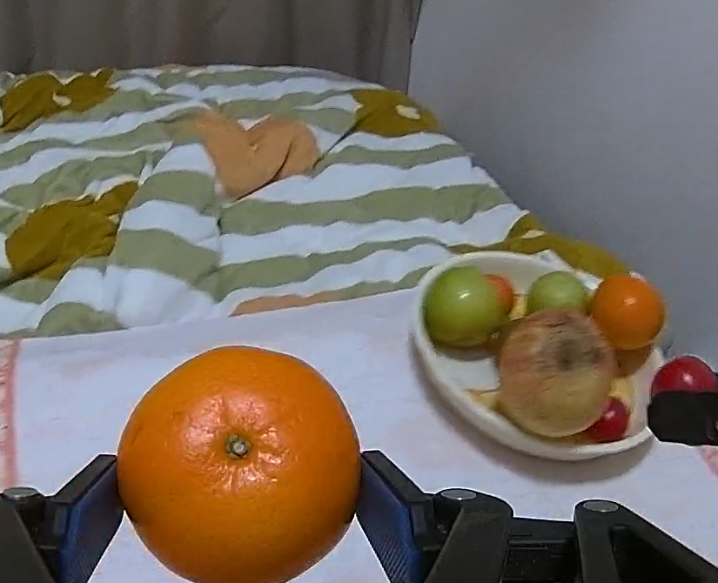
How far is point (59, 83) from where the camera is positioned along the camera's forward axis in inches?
45.63

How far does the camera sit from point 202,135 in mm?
956

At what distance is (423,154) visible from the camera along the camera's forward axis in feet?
3.632

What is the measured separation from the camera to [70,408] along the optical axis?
35.9cm

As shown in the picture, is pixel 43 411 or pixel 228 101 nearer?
pixel 43 411

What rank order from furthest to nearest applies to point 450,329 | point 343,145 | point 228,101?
point 228,101, point 343,145, point 450,329

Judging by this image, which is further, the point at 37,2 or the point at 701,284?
the point at 37,2

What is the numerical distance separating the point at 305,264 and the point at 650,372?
49.0 centimetres

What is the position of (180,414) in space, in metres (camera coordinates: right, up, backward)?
(-0.037, -0.026, -0.131)

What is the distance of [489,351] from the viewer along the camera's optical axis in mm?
466

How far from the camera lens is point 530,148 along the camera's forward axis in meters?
1.219

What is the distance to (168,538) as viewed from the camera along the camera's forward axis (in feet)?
0.410

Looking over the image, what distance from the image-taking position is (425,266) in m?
0.774

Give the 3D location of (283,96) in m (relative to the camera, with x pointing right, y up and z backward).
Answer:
(-0.141, 0.388, -1.247)

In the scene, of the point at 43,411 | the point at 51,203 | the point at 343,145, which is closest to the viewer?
the point at 43,411

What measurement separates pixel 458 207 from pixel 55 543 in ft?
3.080

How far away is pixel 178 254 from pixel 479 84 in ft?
2.783

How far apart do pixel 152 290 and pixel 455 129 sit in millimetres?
938

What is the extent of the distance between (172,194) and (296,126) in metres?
0.298

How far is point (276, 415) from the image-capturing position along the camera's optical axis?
0.133 m

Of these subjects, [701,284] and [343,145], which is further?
[343,145]

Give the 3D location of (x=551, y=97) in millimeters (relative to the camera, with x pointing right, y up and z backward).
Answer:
(367, 356, -1140)

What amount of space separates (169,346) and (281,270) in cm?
40.2
